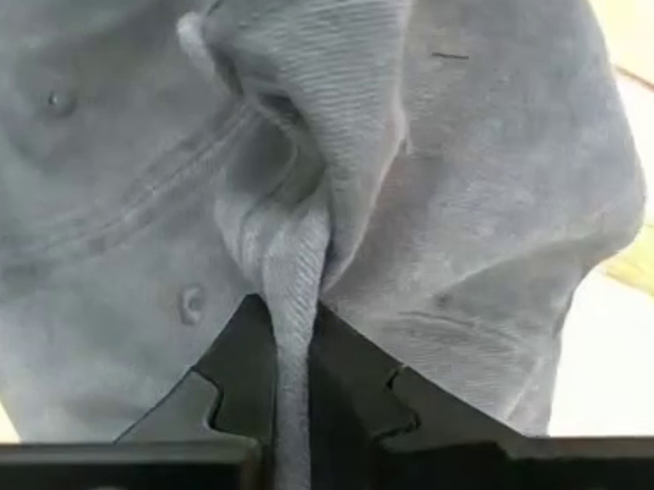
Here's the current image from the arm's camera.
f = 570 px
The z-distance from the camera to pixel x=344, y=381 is 73 mm.
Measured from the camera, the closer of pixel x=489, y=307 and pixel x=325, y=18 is pixel x=325, y=18.
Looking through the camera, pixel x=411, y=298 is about 121 mm away.
